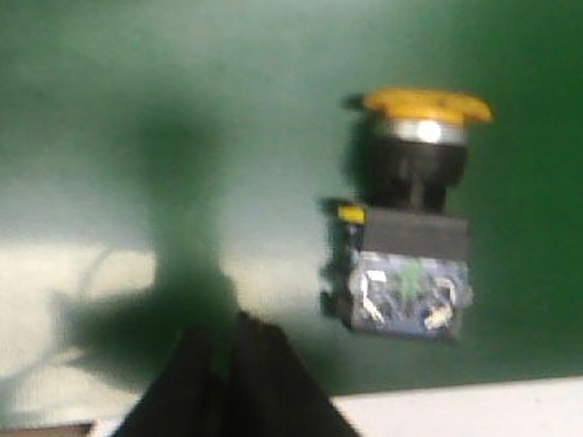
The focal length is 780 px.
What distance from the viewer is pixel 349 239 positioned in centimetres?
25.4

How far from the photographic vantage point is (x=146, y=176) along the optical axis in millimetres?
256

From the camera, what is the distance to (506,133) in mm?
267

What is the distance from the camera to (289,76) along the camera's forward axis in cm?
26.0

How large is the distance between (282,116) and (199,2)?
0.046 meters

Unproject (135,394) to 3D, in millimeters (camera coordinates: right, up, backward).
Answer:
(-52, -58, -258)

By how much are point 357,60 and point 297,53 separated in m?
0.020

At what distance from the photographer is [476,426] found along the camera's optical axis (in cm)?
34.2

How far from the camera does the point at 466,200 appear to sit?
0.875 ft

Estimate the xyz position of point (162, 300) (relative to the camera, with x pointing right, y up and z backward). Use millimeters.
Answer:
(-43, -27, -258)

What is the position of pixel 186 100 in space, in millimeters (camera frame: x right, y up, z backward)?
(-35, 39, -257)

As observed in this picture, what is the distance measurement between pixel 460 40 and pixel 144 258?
0.127 meters

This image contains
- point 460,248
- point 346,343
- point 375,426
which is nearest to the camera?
point 460,248

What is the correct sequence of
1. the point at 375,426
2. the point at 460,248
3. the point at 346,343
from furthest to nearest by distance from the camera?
the point at 375,426 → the point at 346,343 → the point at 460,248

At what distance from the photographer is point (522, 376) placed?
0.271m

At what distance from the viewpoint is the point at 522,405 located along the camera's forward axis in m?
0.344

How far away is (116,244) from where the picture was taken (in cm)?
25.6

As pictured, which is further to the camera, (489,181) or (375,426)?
(375,426)

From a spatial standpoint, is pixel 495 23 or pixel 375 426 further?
pixel 375 426

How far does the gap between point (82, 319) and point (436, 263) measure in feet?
0.377

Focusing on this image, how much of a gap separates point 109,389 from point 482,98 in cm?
15.7

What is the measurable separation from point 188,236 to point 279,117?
50 millimetres
